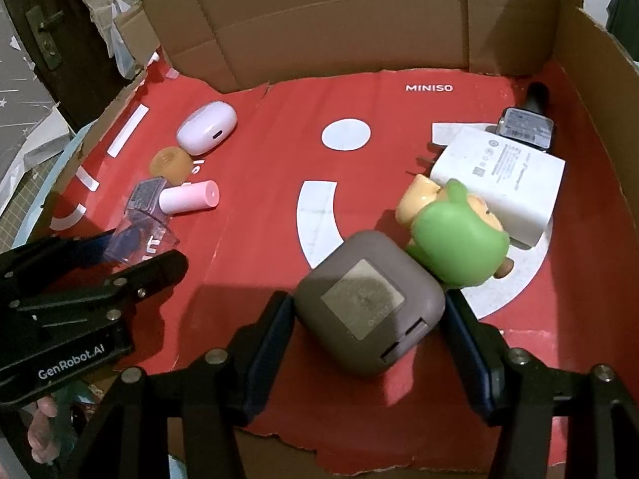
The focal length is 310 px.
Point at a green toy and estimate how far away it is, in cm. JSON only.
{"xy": [453, 242], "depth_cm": 10.4}
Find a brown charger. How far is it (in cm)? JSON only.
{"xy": [369, 303], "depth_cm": 10.6}
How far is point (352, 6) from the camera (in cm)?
18.9
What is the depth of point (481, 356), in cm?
7.6
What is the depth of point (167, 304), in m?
0.146
